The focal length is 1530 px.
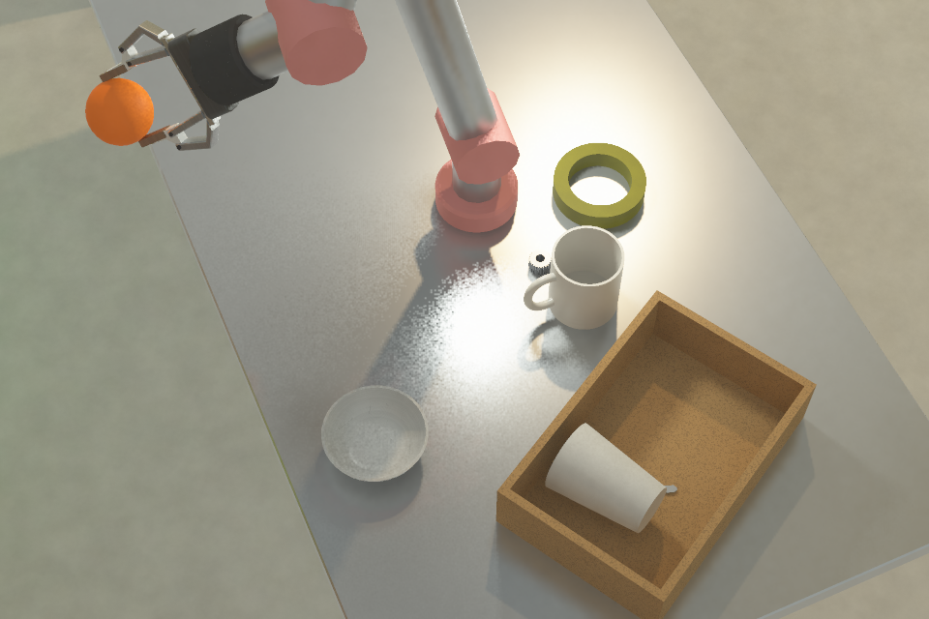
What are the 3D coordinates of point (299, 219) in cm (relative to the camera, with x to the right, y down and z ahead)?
(-19.6, -10.8, 182.3)

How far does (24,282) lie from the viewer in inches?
101.82

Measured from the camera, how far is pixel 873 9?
290.7cm

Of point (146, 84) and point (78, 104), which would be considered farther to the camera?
point (78, 104)

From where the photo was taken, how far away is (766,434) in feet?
5.469

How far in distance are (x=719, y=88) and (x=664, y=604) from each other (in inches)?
58.93

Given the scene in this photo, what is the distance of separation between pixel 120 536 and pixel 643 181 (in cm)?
103.4

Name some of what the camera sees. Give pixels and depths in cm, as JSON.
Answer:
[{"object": "mug", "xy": [583, 265], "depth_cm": 176.9}]

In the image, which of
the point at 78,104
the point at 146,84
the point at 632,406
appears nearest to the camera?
the point at 632,406

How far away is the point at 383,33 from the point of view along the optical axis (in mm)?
1976

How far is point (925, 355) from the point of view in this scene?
250.8 cm

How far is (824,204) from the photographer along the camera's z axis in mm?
2668

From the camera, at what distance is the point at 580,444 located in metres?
1.575

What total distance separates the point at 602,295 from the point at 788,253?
0.258 m

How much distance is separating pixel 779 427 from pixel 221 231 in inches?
27.13

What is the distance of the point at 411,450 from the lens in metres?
1.649

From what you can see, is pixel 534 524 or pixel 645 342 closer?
pixel 534 524

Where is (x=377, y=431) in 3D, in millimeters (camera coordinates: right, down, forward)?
(-94, 133, 1669)
